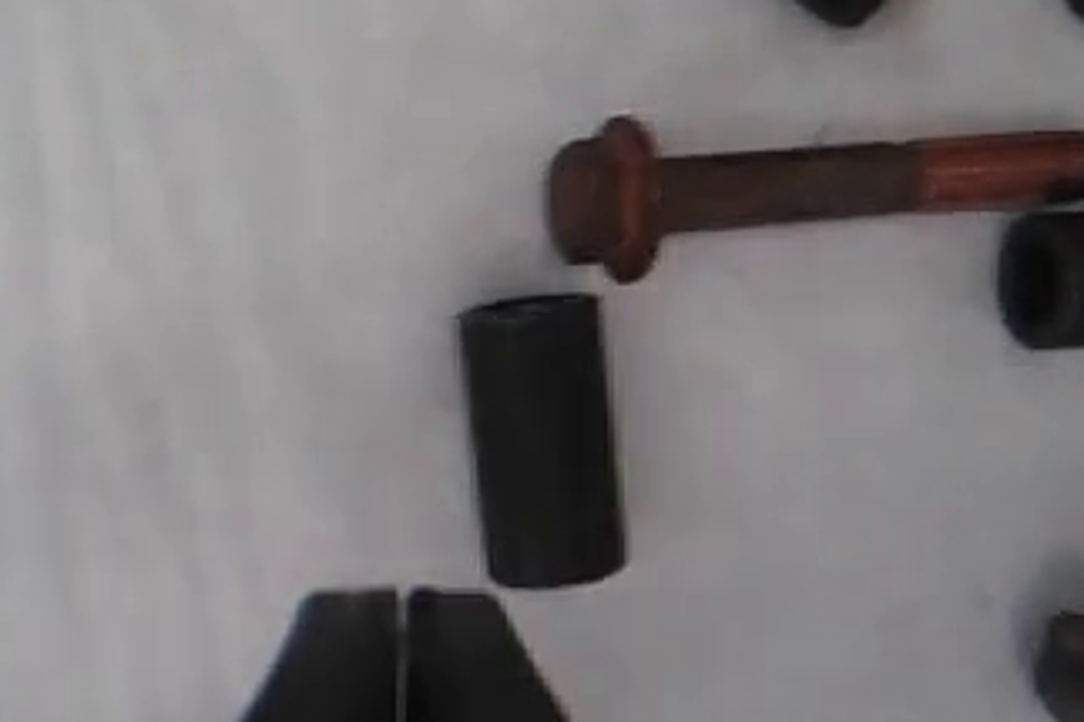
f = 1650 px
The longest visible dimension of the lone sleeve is 34 mm.
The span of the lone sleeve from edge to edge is 17 mm.
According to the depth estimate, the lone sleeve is 183 mm from the camera.
